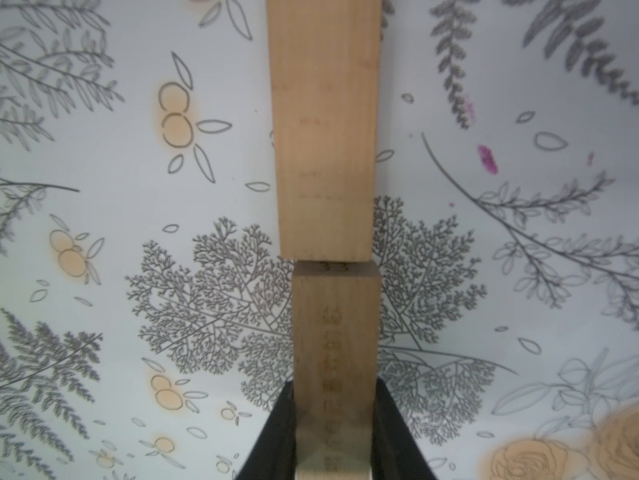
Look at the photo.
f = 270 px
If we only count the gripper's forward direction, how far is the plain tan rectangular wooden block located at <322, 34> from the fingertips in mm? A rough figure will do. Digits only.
8
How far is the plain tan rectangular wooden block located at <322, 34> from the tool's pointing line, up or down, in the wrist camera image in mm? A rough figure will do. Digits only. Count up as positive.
99
